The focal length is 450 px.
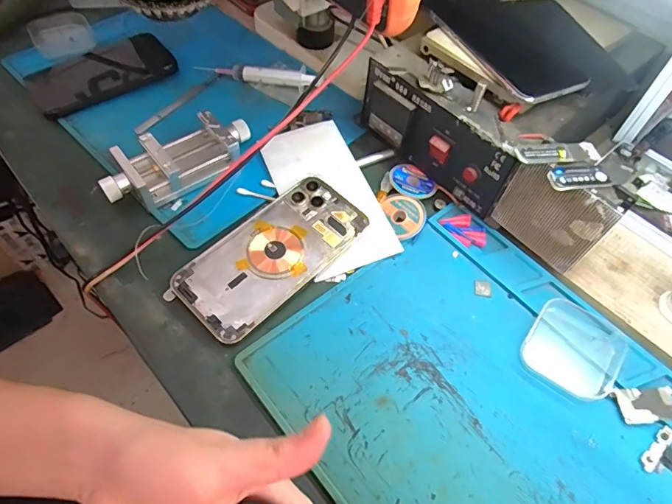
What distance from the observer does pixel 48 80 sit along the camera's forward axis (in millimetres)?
619

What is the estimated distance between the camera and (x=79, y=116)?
0.460 meters

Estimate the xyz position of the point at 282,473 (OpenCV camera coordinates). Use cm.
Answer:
(-2.5, 10.3, 20.9)

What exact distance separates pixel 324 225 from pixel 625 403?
26.0cm

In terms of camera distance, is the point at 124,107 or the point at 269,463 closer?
the point at 269,463

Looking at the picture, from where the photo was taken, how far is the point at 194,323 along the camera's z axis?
345 millimetres

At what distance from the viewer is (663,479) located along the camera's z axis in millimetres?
296

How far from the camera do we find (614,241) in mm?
414

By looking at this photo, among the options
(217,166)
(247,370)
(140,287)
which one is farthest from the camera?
(217,166)

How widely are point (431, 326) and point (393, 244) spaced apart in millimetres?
77

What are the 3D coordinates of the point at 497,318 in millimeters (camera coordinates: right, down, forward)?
(128, 53, 357)

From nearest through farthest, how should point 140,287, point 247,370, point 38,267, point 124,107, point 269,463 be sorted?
point 269,463 → point 247,370 → point 140,287 → point 124,107 → point 38,267

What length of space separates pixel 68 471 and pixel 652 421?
36.9 centimetres

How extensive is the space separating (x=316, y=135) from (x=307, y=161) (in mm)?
33

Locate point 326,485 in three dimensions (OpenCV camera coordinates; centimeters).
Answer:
(-0.6, 14.7, 28.3)

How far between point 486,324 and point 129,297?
282 mm

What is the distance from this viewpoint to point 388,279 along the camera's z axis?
37.2 centimetres

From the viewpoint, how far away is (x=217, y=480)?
207 mm

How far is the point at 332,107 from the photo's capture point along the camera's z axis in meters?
0.476

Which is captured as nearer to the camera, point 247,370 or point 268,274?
point 247,370

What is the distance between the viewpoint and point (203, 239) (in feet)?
1.270

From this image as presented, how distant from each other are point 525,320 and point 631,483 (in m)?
0.123

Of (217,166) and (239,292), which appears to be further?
(217,166)
